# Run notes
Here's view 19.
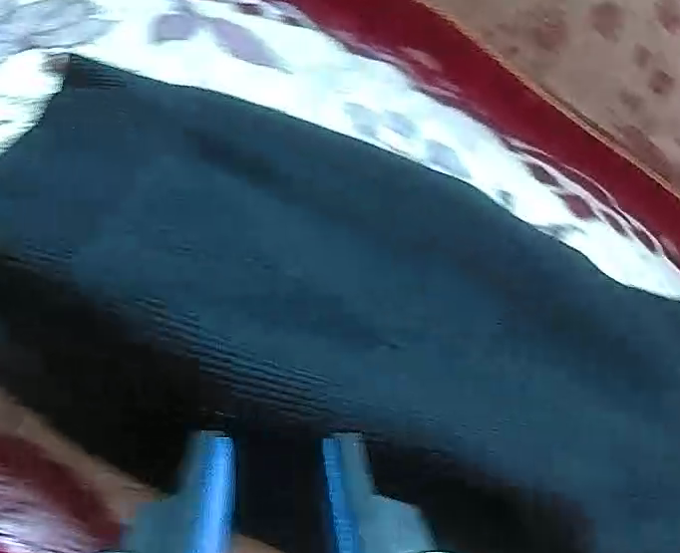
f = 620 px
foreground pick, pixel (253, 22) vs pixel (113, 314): Pixel (113, 314)
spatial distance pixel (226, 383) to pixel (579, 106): 0.413 m
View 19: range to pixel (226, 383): 0.139 m
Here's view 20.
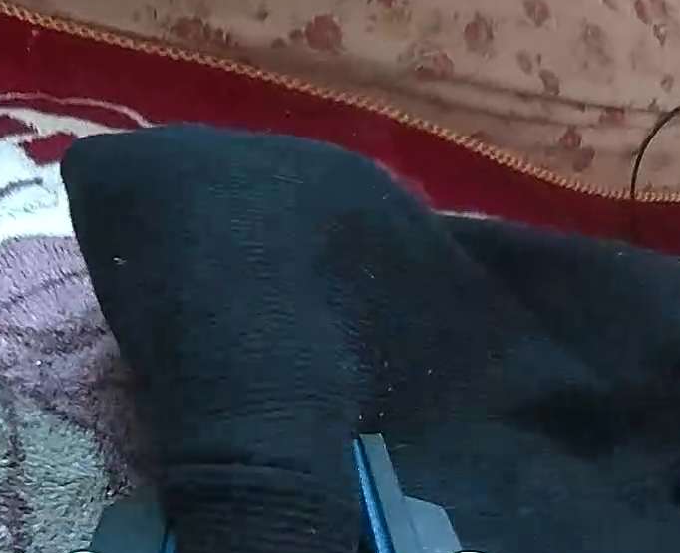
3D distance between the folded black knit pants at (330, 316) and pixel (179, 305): 0.030 m
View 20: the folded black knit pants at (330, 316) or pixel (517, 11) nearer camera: The folded black knit pants at (330, 316)
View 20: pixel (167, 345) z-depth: 0.106 m
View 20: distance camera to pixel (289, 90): 0.375 m
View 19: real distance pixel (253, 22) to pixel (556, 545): 0.312 m
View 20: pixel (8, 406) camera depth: 0.140 m
